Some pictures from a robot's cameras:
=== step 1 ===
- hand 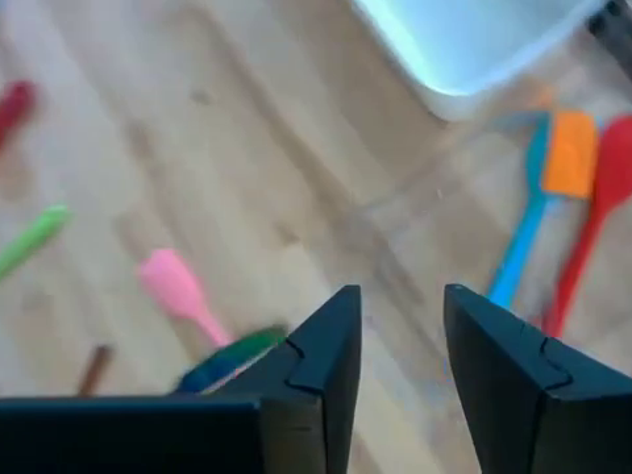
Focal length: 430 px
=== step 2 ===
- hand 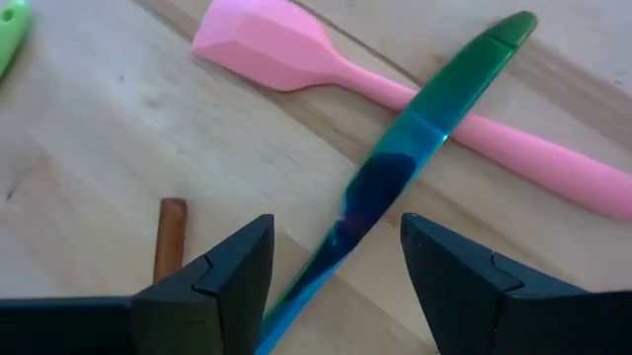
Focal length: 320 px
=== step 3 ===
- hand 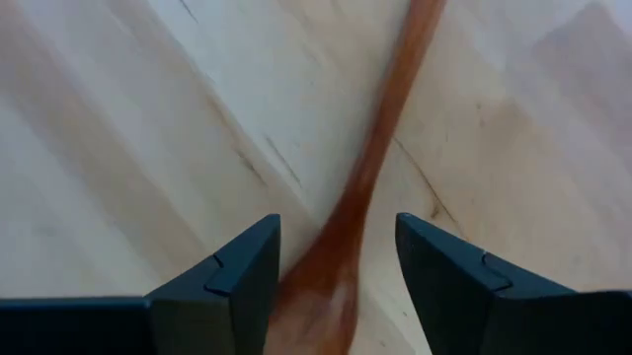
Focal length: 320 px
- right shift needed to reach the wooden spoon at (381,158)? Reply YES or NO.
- YES
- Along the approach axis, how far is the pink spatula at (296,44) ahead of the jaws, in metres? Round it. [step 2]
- For the fingertips to be even with the pink spatula at (296,44), the arm must advance 0.06 m.
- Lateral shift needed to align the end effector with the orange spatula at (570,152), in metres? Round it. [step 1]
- The lateral move that lines the hand up with the orange spatula at (570,152) is 0.13 m right.
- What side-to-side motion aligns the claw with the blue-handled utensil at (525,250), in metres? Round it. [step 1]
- For the fingers to line up with the blue-handled utensil at (525,250), the hand should shift 0.10 m right.
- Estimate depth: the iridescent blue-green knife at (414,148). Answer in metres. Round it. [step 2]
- From the look of it, the iridescent blue-green knife at (414,148) is 0.13 m from the camera.
